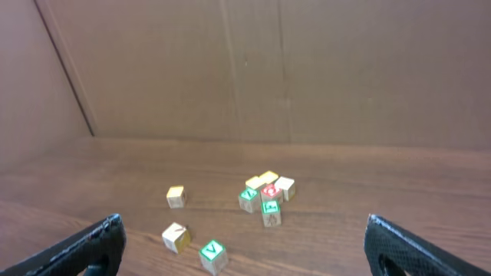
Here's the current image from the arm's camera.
**Question:** Assuming the gripper stays put, which way should the cream wooden hammer cube at (176, 194) be moved to align with it? Answer left or right.
**Answer:** Right.

**Question:** So, is the green-edged block at (213, 248) currently left of my fingers? True or false?
**Answer:** True.

**Question:** Which direction on screen, down or up, brings the green-edged block at (213, 248) to the cream wooden hammer cube at (176, 194)?
**Answer:** Up.

